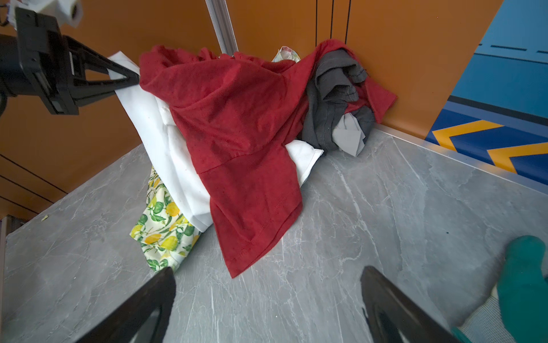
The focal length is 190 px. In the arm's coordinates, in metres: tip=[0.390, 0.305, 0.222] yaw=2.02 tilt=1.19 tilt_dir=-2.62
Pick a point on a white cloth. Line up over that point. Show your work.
White cloth: at (149, 113)
Spot straight below the gripper: (294, 317)
Gap right in the image: about -0.179 m
Gap up in the image: about 0.216 m
Image right, in the arm's axes = (cos(yaw), sin(yaw)) = (cos(2.02), sin(2.02)) = (-0.434, 0.901)
Image up, in the arm's axes = (-sin(yaw), cos(yaw)) = (-0.901, -0.434)
Move = gap right * image right + gap up * image up = -0.179 * (-0.434, 0.901) + 0.216 * (-0.901, -0.434) = (-0.117, -0.255) m
Goal = tip + move = (0.390, 0.305) + (-0.117, -0.255) = (0.273, 0.050) m
Distance to move = sqrt((-0.117)^2 + (-0.255)^2) = 0.281 m
Lined up before moving (within 0.02 m)? 0.281 >= 0.02, so no
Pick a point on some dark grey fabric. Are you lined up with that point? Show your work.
Dark grey fabric: at (339, 72)
Spot straight below the gripper: (294, 317)
Gap right in the image: about 0.117 m
Gap up in the image: about 0.307 m
Image right, in the arm's axes = (cos(yaw), sin(yaw)) = (cos(2.02), sin(2.02)) = (-0.434, 0.901)
Image up, in the arm's axes = (-sin(yaw), cos(yaw)) = (-0.901, -0.434)
Move = gap right * image right + gap up * image up = 0.117 * (-0.434, 0.901) + 0.307 * (-0.901, -0.434) = (-0.327, -0.028) m
Goal = tip + move = (0.390, 0.305) + (-0.327, -0.028) = (0.063, 0.277) m
Distance to move = sqrt((-0.327)^2 + (-0.028)^2) = 0.328 m
Lined up (within 0.02 m)? 0.328 >= 0.02, so no
